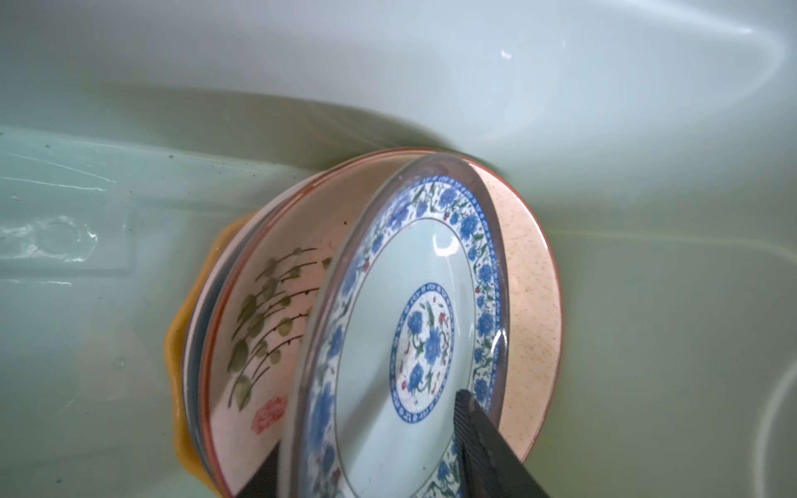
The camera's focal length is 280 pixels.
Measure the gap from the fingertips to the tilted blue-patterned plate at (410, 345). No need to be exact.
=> 3 centimetres.
